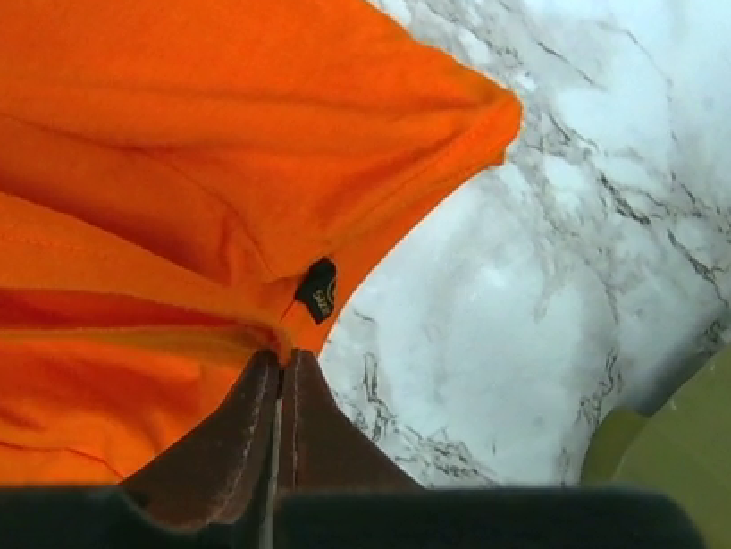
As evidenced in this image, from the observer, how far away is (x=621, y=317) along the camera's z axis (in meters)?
0.288

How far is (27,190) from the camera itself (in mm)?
202

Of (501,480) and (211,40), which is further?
(501,480)

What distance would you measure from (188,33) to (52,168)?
57 millimetres

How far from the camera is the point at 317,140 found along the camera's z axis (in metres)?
0.209

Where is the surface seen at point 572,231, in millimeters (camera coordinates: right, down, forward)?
(77, -16, 268)

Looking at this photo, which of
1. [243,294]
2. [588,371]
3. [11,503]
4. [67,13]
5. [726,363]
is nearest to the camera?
[11,503]

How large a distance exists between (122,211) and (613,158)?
0.174 meters

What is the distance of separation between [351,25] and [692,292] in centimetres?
18.1

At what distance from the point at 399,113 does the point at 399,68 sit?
0.013 metres

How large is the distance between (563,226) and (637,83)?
5.6 cm

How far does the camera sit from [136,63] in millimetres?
197

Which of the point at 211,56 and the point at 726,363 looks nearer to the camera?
the point at 211,56

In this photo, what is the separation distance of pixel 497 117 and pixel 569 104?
5.5cm

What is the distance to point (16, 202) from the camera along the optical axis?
182 millimetres

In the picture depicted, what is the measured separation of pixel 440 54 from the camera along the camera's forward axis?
21.0 cm

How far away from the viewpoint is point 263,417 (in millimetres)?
106

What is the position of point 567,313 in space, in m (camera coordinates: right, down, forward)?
(0.078, 0.015, 0.281)

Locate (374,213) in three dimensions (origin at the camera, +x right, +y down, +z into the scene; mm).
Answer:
(2, -19, 215)

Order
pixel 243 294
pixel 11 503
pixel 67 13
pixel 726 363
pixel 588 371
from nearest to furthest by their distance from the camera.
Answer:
pixel 11 503 → pixel 67 13 → pixel 243 294 → pixel 726 363 → pixel 588 371

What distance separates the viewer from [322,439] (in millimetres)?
96

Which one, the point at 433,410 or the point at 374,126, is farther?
the point at 433,410

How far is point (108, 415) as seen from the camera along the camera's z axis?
0.726ft
